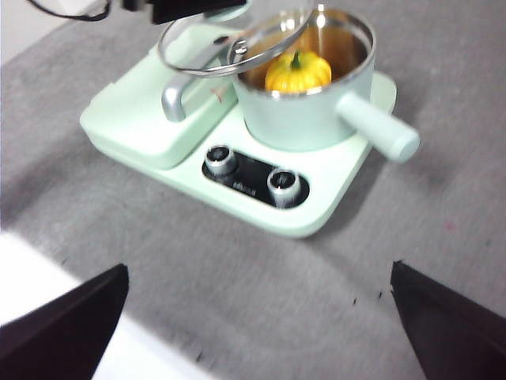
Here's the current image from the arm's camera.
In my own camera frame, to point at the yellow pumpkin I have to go up.
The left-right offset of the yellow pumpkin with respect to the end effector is 4.4 cm right.
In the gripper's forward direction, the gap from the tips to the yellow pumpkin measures 32.4 cm.
